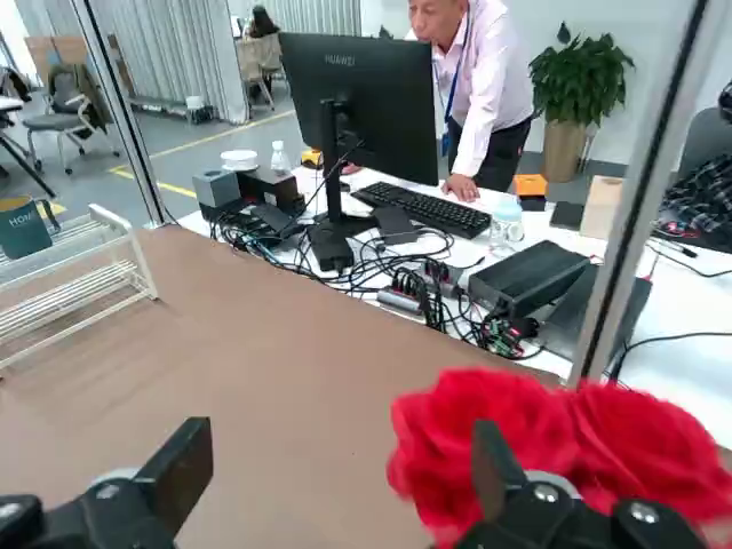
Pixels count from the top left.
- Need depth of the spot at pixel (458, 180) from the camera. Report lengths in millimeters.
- about 1384 mm
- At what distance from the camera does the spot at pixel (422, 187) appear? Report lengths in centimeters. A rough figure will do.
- about 143 cm
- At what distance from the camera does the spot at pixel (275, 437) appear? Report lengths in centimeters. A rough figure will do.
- about 65 cm
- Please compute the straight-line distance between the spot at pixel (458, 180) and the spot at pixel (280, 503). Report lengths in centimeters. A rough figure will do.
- about 109 cm
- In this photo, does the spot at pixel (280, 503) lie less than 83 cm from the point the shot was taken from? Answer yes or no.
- yes
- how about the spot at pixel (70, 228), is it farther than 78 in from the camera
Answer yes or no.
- no
